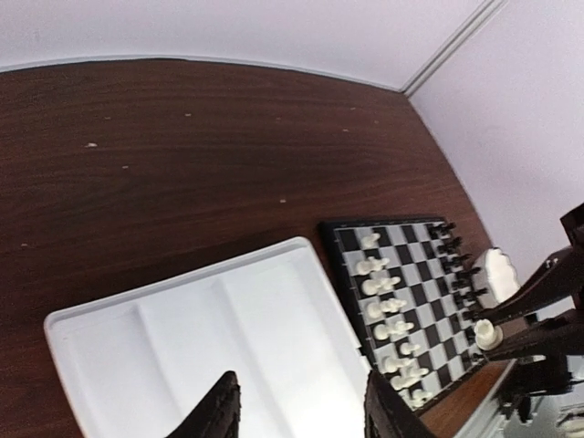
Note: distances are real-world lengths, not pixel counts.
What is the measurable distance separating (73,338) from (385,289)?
1.175 feet

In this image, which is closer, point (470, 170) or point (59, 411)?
point (59, 411)

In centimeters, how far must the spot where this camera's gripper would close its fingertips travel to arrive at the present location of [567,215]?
19.7

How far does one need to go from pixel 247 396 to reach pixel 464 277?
0.41 metres

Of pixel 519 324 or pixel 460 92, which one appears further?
pixel 460 92

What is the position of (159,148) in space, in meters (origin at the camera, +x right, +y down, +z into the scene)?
(-0.173, -0.097, 0.342)

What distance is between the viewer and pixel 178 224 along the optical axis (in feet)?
1.03

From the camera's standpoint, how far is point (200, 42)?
0.45m

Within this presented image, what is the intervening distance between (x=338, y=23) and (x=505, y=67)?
43.4 cm

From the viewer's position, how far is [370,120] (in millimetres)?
595

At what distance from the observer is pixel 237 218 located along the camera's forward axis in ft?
1.15

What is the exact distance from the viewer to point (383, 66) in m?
0.68

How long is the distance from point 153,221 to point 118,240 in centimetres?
4.4

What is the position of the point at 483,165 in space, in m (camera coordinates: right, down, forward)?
(0.465, -0.158, 0.678)

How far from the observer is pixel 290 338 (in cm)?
31.1

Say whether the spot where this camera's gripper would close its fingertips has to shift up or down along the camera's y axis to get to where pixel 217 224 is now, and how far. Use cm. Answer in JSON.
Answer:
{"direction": "up", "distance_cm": 5.6}

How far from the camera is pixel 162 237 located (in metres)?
0.30

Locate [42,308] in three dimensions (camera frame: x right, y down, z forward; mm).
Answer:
(-237, 74, 207)

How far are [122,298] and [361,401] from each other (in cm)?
27.3

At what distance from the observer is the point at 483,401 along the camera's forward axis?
40.1 cm

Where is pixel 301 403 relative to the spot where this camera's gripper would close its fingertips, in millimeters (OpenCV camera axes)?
(0, 128, 188)

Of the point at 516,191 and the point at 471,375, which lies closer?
the point at 471,375

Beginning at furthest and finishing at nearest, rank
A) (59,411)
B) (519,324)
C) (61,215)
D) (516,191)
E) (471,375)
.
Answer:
(516,191)
(519,324)
(471,375)
(61,215)
(59,411)

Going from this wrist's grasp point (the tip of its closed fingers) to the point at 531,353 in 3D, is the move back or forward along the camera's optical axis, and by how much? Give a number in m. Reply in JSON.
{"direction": "forward", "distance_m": 0.038}

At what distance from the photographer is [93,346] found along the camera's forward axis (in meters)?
0.22

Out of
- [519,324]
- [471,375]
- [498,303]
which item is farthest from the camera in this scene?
[519,324]

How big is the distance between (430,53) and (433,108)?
0.16 meters
